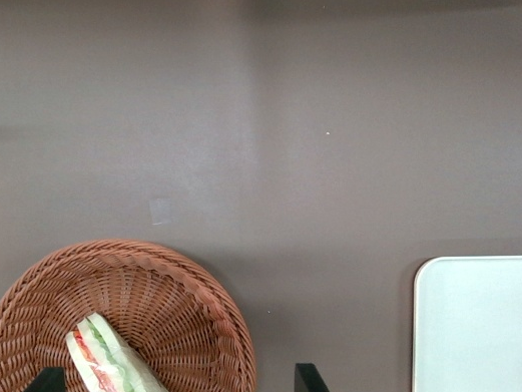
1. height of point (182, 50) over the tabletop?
Its height is 0.000m.
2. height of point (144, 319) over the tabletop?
It's 0.016m up.
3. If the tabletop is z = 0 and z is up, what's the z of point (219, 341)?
Its height is 0.018m.
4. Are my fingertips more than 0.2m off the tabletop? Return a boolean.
True
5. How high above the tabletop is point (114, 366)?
Its height is 0.082m.
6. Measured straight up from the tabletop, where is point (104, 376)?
It's 0.086m up.
